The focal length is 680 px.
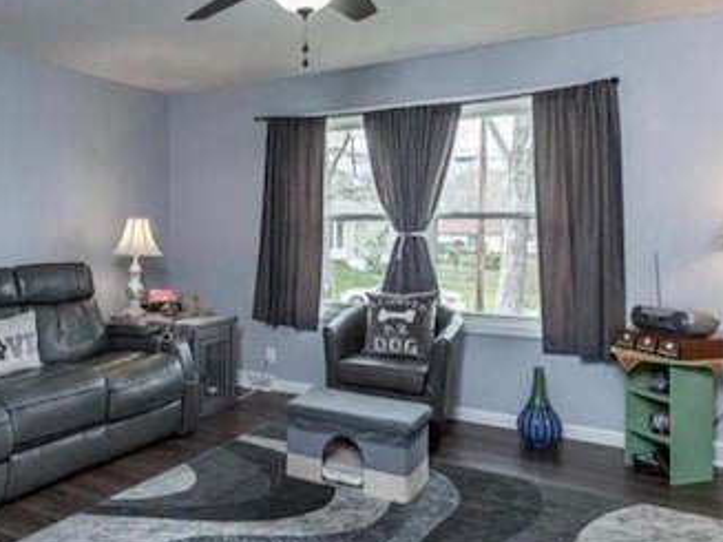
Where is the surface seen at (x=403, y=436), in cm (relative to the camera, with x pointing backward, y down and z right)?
(-315, 74, 17)

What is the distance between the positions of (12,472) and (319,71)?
3.34m

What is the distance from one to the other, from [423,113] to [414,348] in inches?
59.4

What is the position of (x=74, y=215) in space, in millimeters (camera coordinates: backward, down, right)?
(-4463, -390, -2021)

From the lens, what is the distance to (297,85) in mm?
4942

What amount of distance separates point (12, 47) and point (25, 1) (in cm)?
93

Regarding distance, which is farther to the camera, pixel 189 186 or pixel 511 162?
pixel 189 186

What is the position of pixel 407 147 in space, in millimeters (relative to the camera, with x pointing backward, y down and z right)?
(-4530, -818, 278)

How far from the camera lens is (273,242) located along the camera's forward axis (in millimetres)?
4939

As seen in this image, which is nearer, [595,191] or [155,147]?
[595,191]

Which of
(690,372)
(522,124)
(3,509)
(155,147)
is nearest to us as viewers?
(3,509)

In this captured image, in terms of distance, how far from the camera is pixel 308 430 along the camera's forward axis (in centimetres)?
332

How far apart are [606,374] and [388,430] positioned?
1.68 meters

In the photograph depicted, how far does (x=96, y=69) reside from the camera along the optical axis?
439cm

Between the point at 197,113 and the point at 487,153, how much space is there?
2.30m

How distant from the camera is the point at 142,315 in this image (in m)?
4.42

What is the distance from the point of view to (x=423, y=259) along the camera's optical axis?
4597 millimetres

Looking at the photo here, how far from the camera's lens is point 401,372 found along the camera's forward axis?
3.90 m

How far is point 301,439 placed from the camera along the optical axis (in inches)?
131

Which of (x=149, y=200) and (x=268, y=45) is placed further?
(x=149, y=200)

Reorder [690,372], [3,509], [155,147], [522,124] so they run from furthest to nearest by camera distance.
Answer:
[155,147] → [522,124] → [690,372] → [3,509]

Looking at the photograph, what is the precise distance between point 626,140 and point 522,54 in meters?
0.79

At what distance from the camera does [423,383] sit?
12.7 feet
